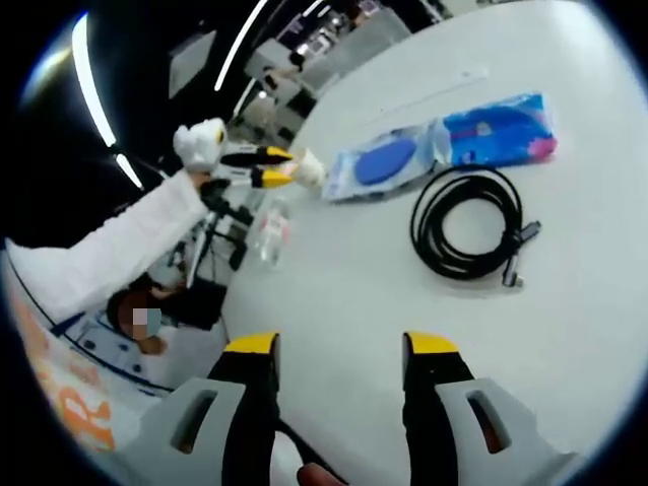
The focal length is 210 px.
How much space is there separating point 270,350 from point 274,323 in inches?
11.37

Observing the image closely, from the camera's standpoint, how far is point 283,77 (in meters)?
2.425

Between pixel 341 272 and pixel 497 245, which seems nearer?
pixel 497 245

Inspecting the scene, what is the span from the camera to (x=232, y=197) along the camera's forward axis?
2071 mm

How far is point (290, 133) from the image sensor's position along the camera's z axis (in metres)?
3.838

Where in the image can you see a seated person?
[128, 313]

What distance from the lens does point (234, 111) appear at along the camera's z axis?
352.4 cm

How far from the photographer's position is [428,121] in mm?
257

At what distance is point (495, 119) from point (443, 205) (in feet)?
0.402

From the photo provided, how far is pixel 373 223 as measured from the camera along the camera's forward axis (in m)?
0.267

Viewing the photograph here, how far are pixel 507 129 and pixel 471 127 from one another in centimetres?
4.4

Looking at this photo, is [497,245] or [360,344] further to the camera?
[360,344]

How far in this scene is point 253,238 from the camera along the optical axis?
25.37 inches

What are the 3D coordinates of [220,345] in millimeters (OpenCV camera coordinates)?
(-292, 288, 506)

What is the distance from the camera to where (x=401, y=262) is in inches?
8.30

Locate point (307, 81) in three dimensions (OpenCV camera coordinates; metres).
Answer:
(-0.226, -1.878, 1.997)

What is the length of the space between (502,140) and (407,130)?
0.154 m

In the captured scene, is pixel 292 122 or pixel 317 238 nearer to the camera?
pixel 317 238
